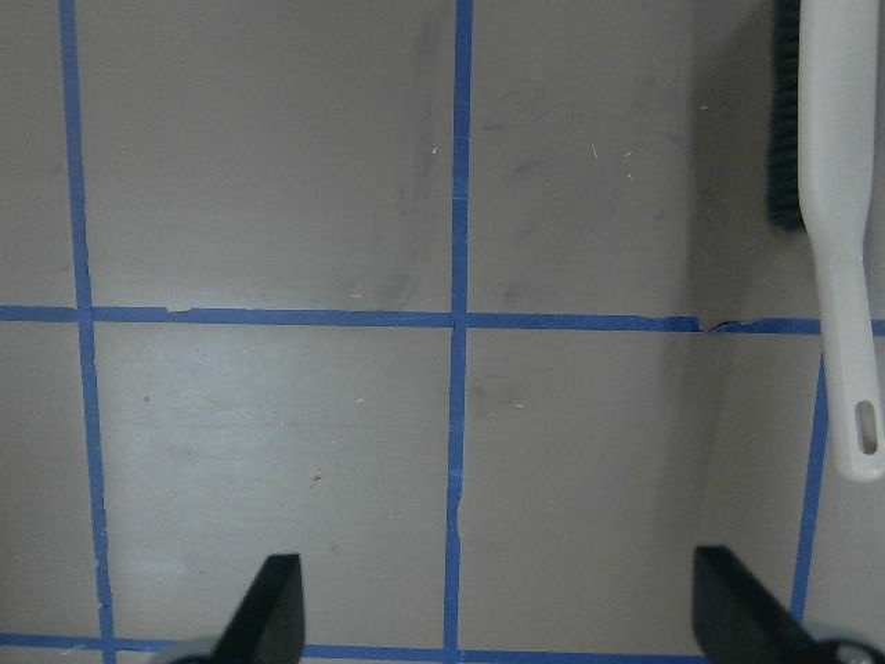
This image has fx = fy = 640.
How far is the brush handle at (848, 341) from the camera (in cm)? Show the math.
Actual size ≈ 12.1 cm
Opposite edges: (842, 251), (859, 480)
Apparent size = √((859 - 842)² + (480 - 251)²) = 230 px
Distance from the camera = focal length × actual size / apparent size = 640 × 12.1 / 230 = 33.7 cm
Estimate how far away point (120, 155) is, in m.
0.401
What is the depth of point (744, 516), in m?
0.431
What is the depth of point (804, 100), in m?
0.341
